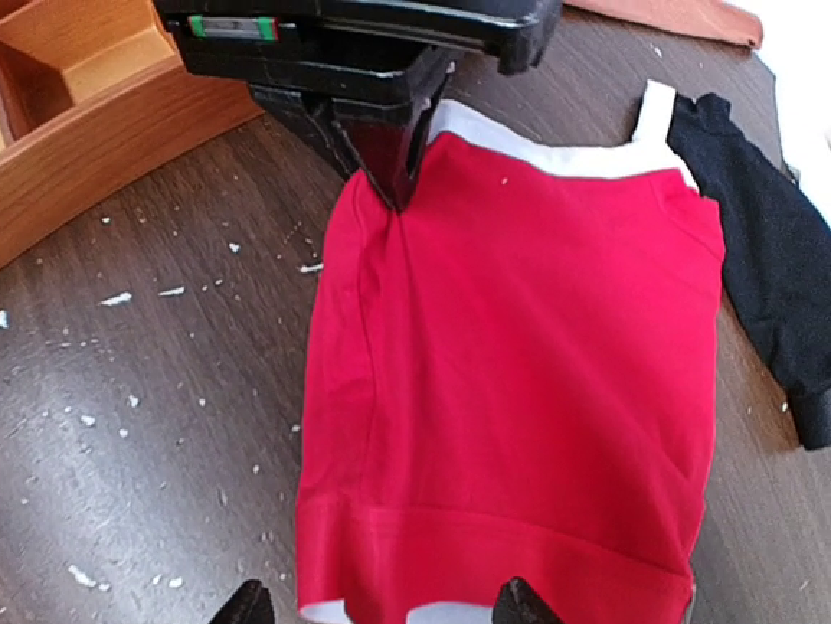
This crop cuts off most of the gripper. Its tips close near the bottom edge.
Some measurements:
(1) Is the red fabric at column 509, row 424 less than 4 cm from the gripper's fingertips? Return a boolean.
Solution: false
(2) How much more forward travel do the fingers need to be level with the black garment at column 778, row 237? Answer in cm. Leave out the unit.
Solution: 14.6
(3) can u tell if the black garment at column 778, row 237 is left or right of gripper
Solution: right
